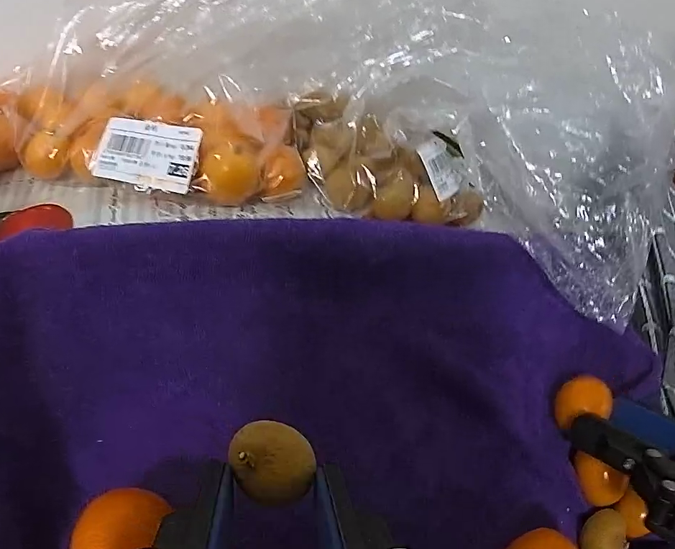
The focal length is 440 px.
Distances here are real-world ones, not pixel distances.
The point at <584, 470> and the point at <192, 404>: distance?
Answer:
188 millimetres.
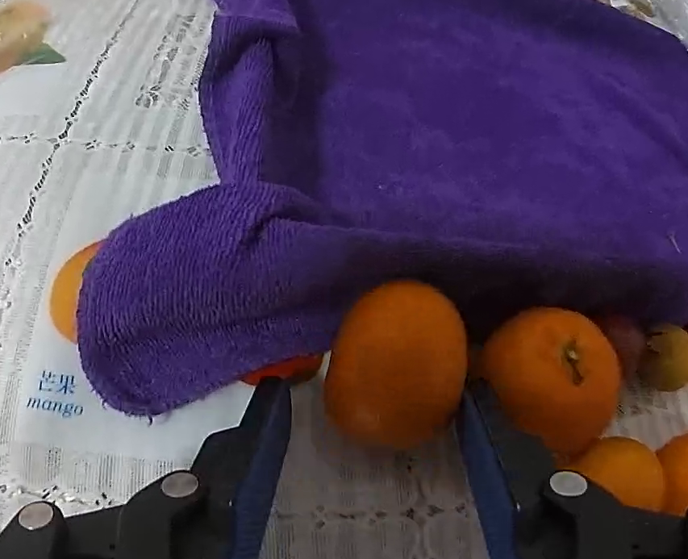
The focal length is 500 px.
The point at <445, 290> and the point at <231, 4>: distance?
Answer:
174 millimetres.
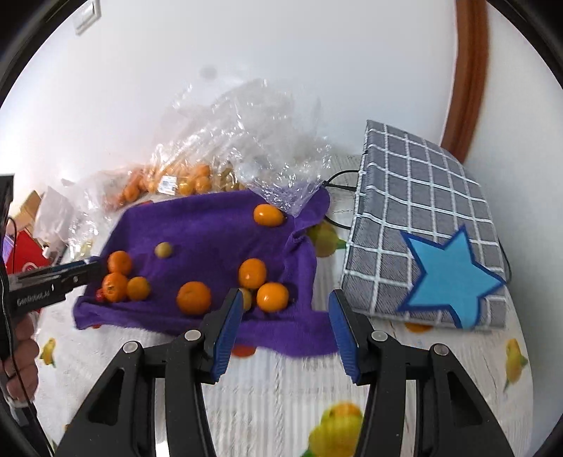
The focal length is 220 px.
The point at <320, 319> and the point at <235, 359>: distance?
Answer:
100 millimetres.
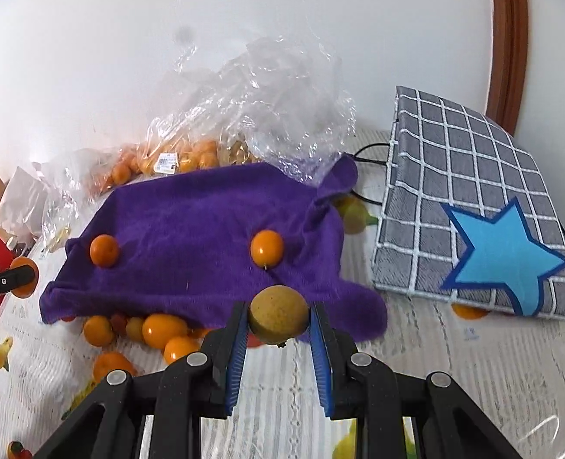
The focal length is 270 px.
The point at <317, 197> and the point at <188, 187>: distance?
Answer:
204 millimetres.
